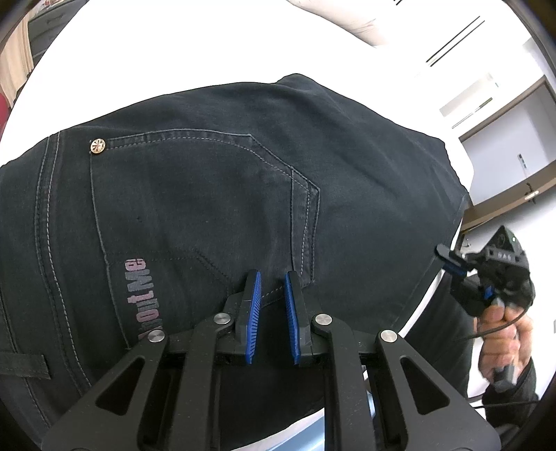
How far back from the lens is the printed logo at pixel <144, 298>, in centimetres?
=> about 9.1cm
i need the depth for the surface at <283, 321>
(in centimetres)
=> about 11.8cm
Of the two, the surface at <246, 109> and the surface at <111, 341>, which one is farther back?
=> the surface at <246, 109>
